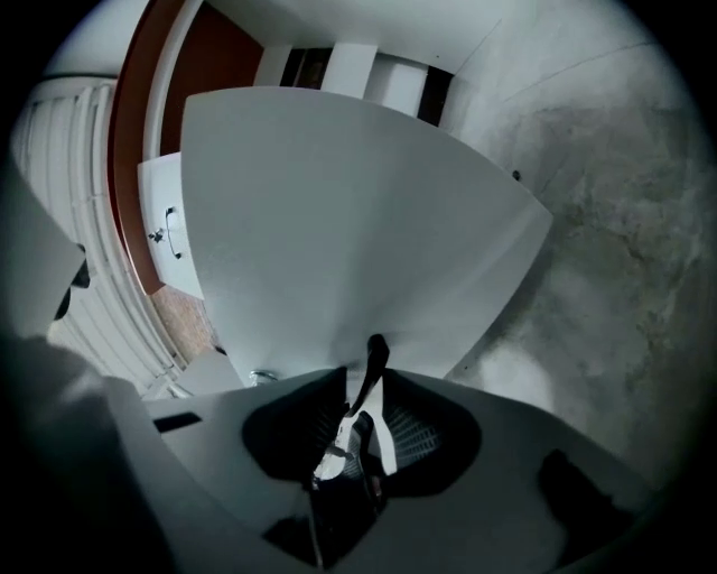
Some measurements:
camera-to-pixel (464, 389) distance:
70mm
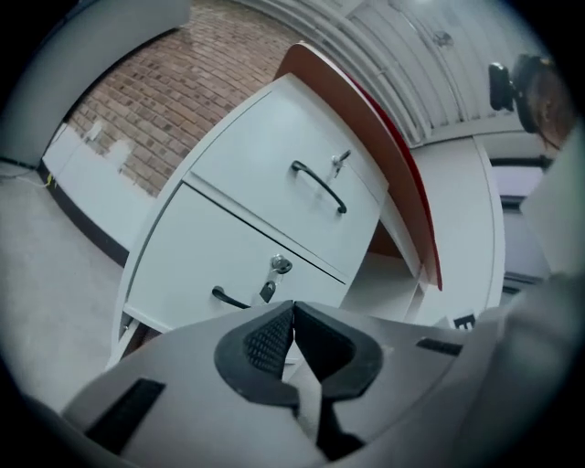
camera-to-pixel (299, 135) distance:
182mm
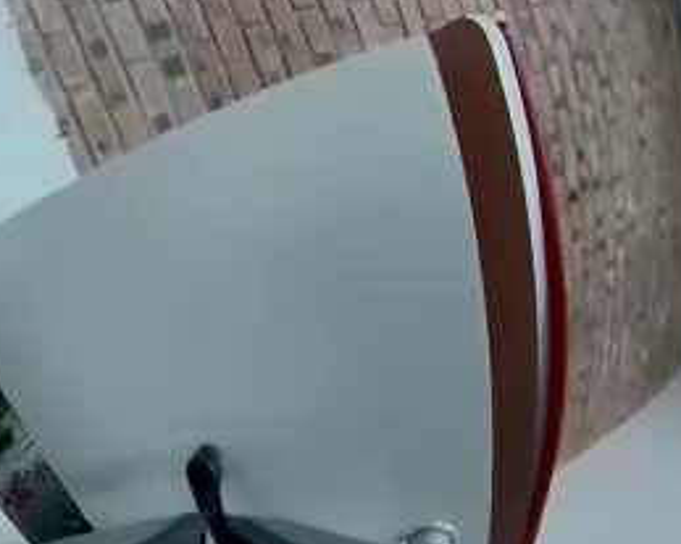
camera-to-pixel (550, 264) distance:
285mm
